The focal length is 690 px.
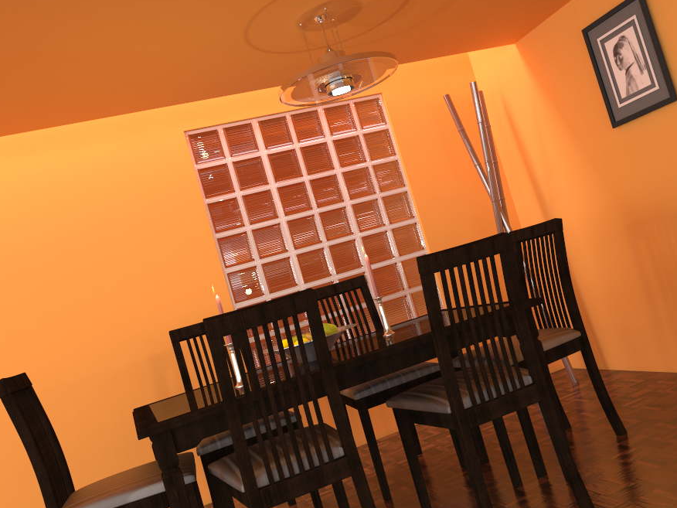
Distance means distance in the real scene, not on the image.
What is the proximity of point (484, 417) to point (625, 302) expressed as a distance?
1.69m

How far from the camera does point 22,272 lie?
3025 mm

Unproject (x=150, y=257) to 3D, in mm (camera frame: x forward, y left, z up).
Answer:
(3200, 878, -14)

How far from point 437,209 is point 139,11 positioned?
6.84 ft

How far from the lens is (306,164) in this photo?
351 cm

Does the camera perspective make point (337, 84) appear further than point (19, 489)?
No

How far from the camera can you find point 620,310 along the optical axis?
3.26 meters

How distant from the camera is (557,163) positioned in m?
3.41

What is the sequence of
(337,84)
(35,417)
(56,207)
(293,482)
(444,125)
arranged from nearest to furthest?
1. (293,482)
2. (35,417)
3. (337,84)
4. (56,207)
5. (444,125)

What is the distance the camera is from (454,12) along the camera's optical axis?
2.76 m

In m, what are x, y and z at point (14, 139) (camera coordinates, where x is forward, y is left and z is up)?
(3.09, 1.46, 0.52)

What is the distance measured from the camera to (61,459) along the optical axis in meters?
2.12

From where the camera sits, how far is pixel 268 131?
3475 mm

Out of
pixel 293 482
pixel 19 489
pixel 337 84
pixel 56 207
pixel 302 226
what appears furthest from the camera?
pixel 302 226

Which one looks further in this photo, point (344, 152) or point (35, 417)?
point (344, 152)

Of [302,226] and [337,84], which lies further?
[302,226]

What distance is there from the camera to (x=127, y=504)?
1.90 metres

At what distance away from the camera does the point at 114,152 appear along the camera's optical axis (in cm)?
321

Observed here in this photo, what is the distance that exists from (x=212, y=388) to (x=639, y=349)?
2049mm

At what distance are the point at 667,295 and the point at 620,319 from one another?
350 mm

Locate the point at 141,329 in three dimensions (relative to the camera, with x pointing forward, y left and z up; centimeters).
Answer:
(315, 90, -34)

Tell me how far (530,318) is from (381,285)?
145 cm

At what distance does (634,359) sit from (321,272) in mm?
1556
